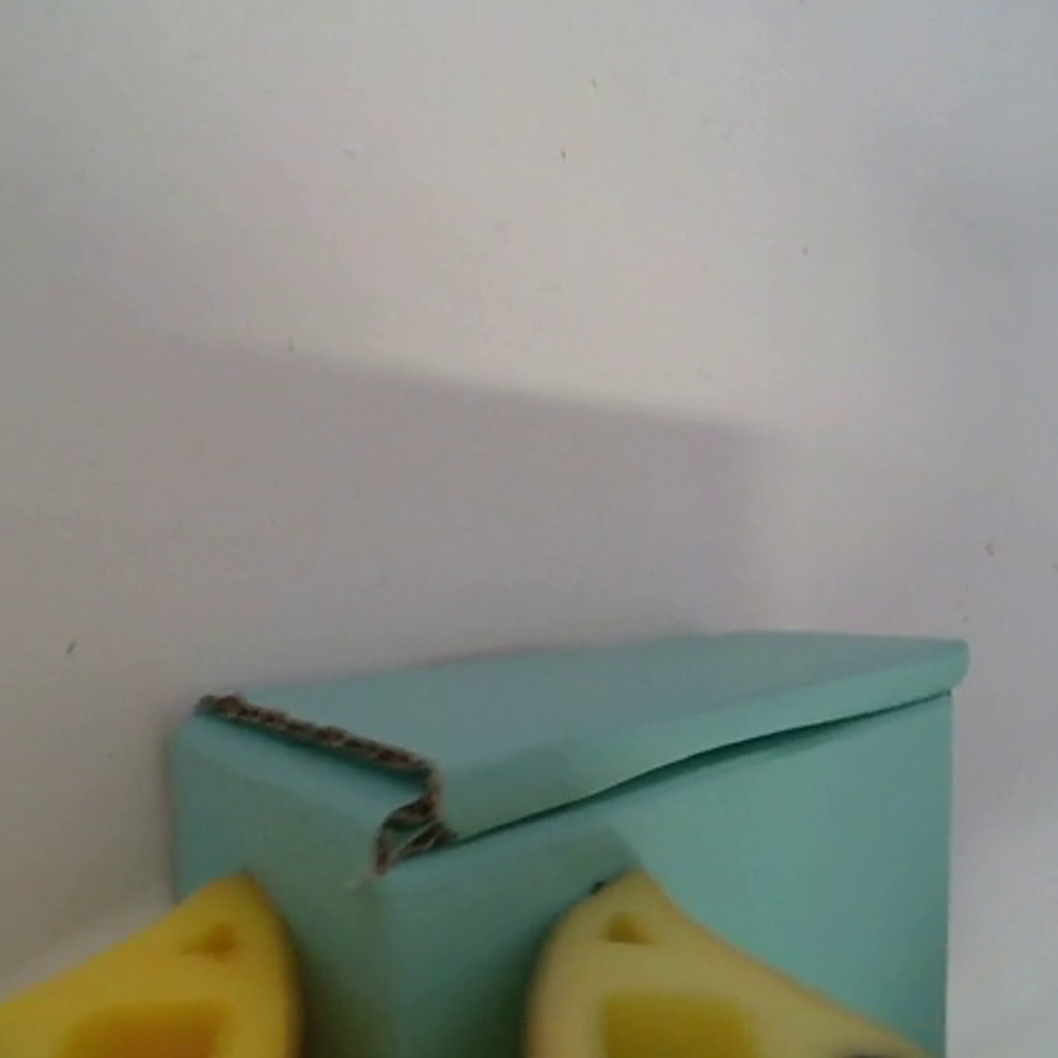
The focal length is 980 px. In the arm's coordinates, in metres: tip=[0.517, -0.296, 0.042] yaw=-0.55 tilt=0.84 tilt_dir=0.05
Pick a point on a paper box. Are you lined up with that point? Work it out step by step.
Paper box: pixel (709, 821)
Spot straight below the gripper: (262, 879)
Offset right in the picture: about 0.025 m
Offset up in the picture: about 0.011 m
Picture right, in the arm's axes = (cos(yaw), sin(yaw)) = (cos(-0.55), sin(-0.55)) = (0.853, -0.523)
Picture up, in the arm's axes = (-sin(yaw), cos(yaw)) = (0.523, 0.853)
Move = offset right * picture right + offset up * picture up = 0.025 * (0.853, -0.523) + 0.011 * (0.523, 0.853) = (0.027, -0.004) m
Target = tip + move = (0.517, -0.296) + (0.027, -0.004) = (0.544, -0.300) m
Length of the move = sqrt(0.027^2 + (-0.004)^2) = 0.027 m
Lined up (within 0.02 m)? 0.027 >= 0.02, so no
